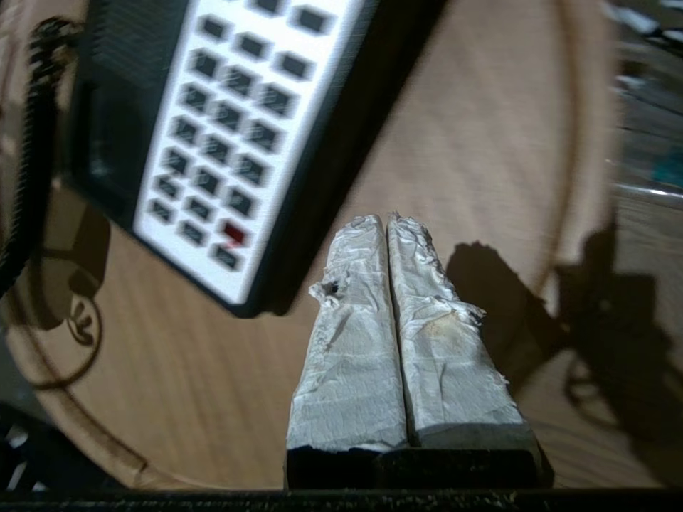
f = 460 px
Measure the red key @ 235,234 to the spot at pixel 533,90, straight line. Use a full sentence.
The Euclidean distance from the red key @ 235,234 to the spot at pixel 533,90 measures 5.3 in.
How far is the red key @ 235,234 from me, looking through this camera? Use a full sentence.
The distance from the camera to the red key @ 235,234 is 7.8 in.
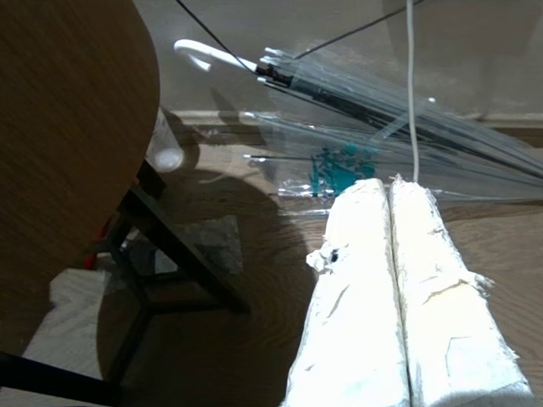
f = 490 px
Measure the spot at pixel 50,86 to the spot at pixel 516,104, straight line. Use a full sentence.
The Euclidean distance from the spot at pixel 50,86 to the spot at pixel 516,104 measures 26.4 in.
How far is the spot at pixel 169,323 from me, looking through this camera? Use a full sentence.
The distance from the camera to the spot at pixel 169,323 is 30.6 in.
